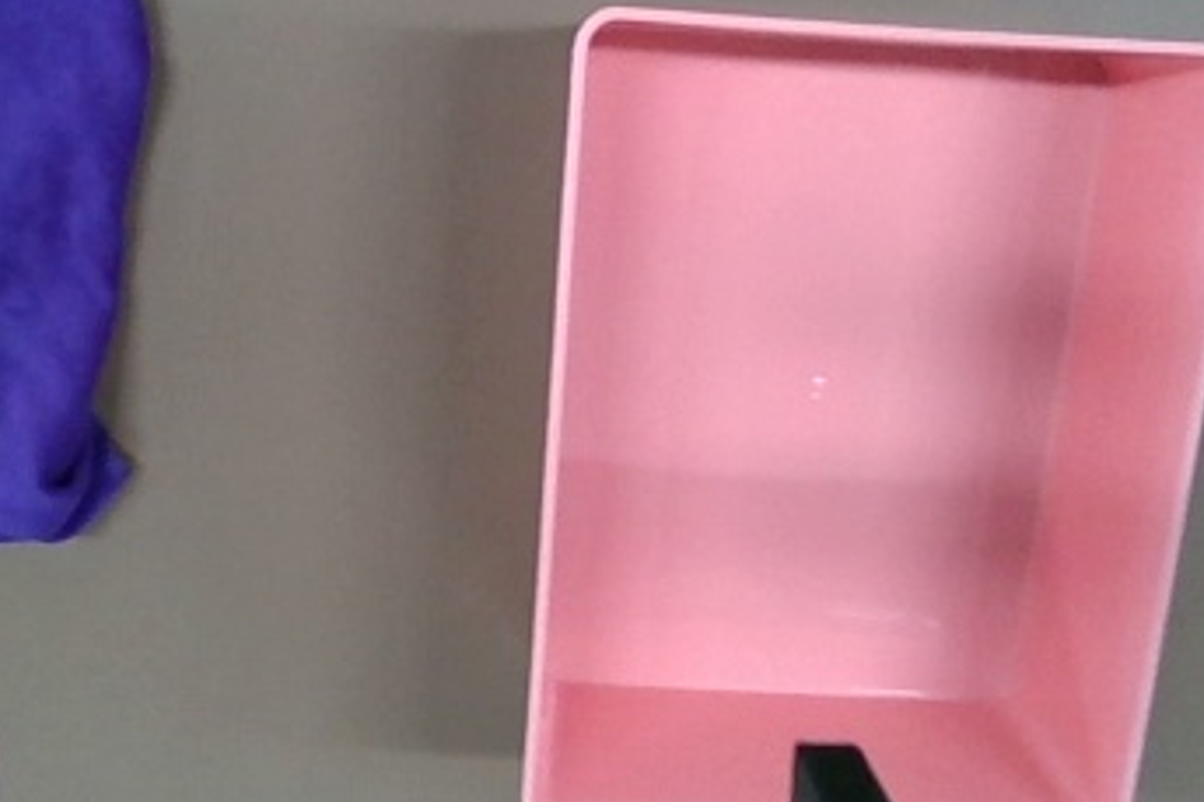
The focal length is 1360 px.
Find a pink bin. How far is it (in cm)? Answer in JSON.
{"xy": [894, 278], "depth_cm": 57.9}
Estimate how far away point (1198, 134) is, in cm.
49.3
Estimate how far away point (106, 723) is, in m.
0.631
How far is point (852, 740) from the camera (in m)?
0.594
